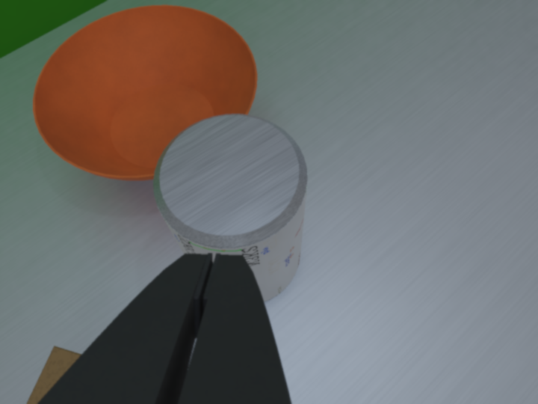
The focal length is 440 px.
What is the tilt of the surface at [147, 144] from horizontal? 0°
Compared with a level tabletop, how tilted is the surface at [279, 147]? 0°
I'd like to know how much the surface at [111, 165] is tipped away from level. 48°
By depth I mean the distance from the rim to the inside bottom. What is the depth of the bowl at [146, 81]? 5 cm
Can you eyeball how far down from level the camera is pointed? 63°
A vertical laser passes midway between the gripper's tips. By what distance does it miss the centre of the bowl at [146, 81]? 18 cm
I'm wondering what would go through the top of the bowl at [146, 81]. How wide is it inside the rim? 15 cm
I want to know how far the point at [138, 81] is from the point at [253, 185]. 21 cm
